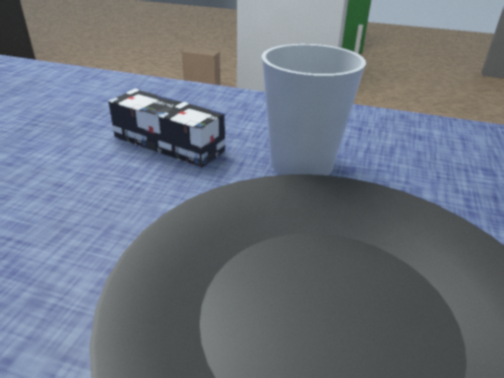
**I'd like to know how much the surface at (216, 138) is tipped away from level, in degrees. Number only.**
90

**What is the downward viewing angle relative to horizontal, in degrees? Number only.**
34

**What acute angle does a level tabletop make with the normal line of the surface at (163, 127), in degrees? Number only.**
0

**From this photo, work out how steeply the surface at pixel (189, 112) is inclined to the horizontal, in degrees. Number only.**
0

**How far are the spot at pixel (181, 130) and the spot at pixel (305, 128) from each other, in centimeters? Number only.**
11.7

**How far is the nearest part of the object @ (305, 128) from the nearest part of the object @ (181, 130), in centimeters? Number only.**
4.3

